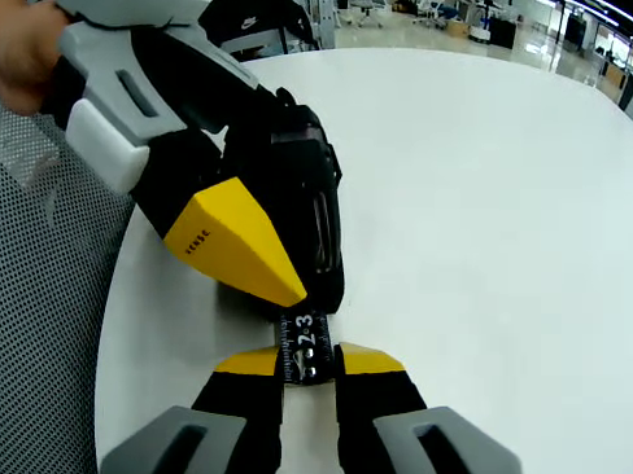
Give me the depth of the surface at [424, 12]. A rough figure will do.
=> 128 inches
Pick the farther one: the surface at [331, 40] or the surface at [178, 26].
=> The surface at [331, 40]
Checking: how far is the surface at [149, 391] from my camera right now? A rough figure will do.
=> 5 inches
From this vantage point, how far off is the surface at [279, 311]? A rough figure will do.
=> 5 inches
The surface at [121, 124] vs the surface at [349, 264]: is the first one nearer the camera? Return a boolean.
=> True
